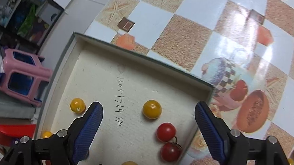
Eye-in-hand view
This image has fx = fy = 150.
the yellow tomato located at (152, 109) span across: 2.1 cm
